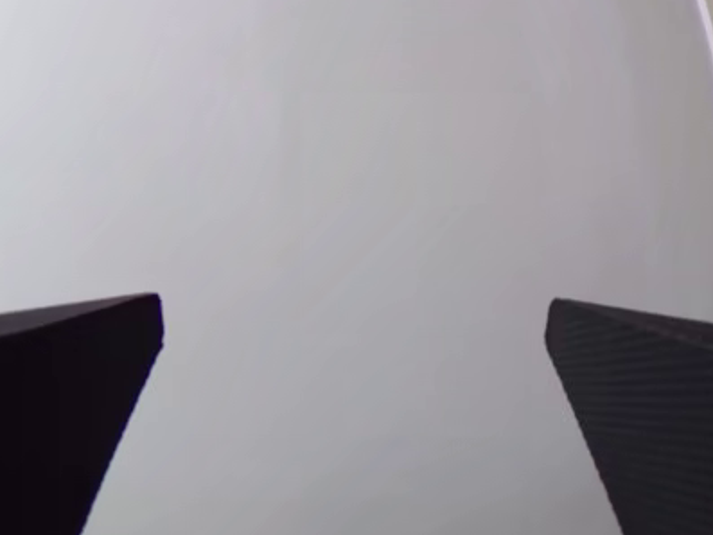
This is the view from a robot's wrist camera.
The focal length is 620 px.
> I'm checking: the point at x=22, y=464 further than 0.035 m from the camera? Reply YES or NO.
YES
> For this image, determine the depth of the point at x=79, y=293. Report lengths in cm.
roughly 61.3 cm
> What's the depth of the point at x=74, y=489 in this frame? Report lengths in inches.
roughly 3.1 in
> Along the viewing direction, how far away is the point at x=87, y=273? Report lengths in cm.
roughly 61.4 cm
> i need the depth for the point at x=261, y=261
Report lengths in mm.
roughly 620 mm
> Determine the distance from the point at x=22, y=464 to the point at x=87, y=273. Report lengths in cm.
roughly 59.7 cm
